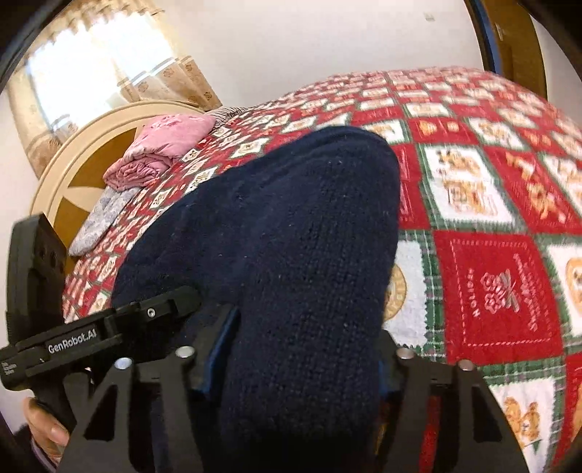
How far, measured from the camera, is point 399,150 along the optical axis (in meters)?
0.231

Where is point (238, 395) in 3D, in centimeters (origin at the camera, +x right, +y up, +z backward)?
(-1.9, -5.1, -6.5)

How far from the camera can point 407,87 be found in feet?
1.462

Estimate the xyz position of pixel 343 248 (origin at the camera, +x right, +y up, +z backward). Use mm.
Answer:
(22, 1, -95)

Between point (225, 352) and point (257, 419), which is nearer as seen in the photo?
point (257, 419)

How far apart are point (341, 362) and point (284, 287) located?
0.038m

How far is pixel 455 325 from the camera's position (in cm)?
9.7

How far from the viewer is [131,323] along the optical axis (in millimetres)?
100

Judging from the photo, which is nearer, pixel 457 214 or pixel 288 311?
pixel 288 311

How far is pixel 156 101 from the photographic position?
107.4cm

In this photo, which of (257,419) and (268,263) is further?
(268,263)

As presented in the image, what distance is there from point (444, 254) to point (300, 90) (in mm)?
1242

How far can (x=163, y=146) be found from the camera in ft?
2.563

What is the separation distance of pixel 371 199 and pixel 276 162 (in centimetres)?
9.7

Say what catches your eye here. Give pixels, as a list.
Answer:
- quilt (491, 291)
- round headboard (73, 164)

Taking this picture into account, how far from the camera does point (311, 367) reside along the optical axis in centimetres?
6.6

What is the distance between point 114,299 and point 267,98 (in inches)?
79.27

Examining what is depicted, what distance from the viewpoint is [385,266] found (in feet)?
0.323
